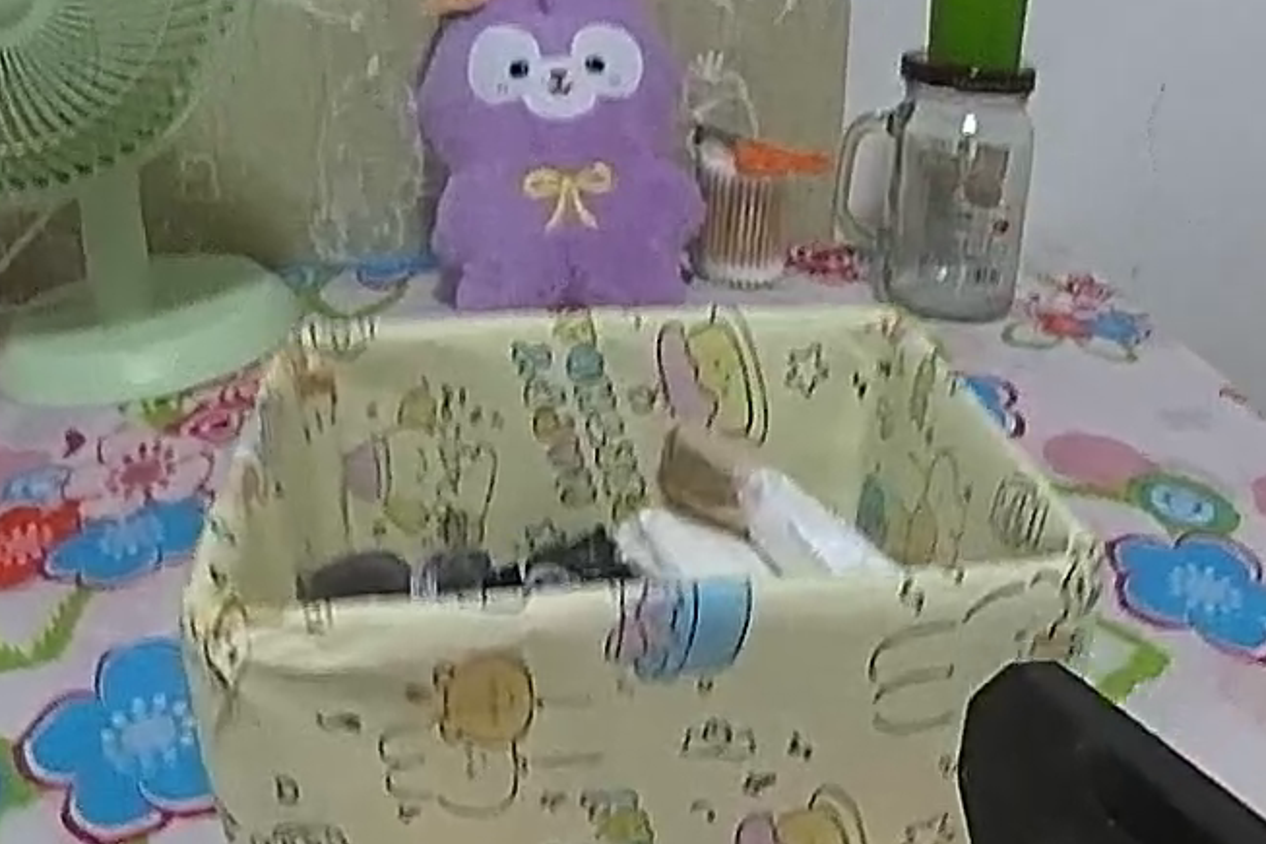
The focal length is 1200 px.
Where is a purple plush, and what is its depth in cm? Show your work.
Location: (547, 96)
Endpoints: (431, 150), (682, 122)
Apparent size = √((682 - 431)² + (150 - 122)²) = 253 px
Actual size ≈ 13.1 cm
Depth = focal length · actual size / apparent size = 1200 · 13.1 / 253 = 62.1 cm
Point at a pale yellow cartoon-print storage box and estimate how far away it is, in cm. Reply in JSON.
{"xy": [675, 744], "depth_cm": 24.9}
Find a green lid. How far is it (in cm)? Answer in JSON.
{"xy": [978, 18], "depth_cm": 55.4}
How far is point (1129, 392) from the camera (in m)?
0.566
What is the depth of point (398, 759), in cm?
23.8
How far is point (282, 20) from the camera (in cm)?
60.9
